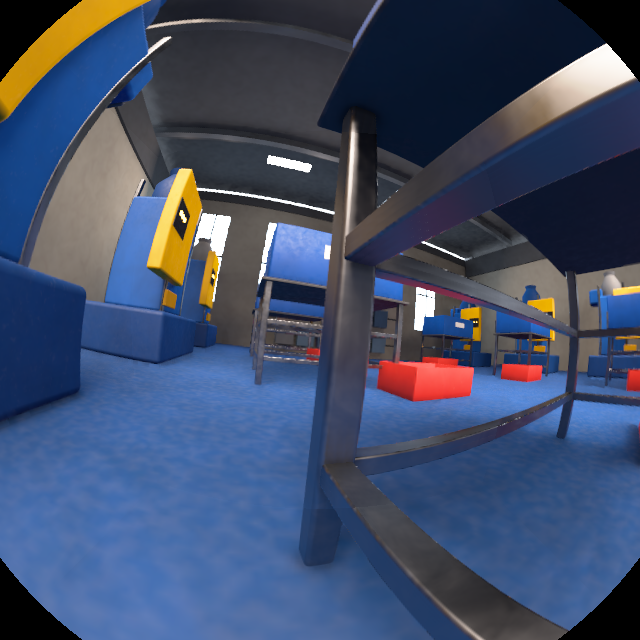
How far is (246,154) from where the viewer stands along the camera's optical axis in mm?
6112

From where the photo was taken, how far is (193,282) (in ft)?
17.25

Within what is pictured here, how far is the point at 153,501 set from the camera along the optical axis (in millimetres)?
355

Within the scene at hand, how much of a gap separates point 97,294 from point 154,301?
3.78 meters

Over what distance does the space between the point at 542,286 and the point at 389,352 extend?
7.46 m

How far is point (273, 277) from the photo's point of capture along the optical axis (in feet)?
6.89

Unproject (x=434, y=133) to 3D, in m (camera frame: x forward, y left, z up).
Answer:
(0.389, -0.262, 0.427)

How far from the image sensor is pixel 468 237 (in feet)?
31.18

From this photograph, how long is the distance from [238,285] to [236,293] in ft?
0.96

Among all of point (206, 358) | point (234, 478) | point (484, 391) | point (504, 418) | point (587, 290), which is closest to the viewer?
point (504, 418)

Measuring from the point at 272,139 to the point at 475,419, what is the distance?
739.6cm

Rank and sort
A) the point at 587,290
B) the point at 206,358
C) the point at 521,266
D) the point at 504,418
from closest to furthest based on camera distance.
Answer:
the point at 504,418, the point at 206,358, the point at 587,290, the point at 521,266

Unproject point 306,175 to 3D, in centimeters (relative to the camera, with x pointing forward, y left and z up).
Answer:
(719.9, 46.2, 494.7)

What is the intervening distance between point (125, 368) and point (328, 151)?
7.08 meters

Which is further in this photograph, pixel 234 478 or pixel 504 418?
pixel 234 478

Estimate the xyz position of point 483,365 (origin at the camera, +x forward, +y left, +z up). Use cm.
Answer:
(754.9, -620.5, -172.7)

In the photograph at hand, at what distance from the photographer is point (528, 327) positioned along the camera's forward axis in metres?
3.61

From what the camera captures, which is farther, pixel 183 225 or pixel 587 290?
pixel 587 290

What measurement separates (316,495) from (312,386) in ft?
6.56

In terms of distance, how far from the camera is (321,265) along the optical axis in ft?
7.35

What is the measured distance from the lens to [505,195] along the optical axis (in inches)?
4.81

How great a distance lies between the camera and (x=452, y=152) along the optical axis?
0.13 m

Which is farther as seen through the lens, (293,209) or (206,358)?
(293,209)
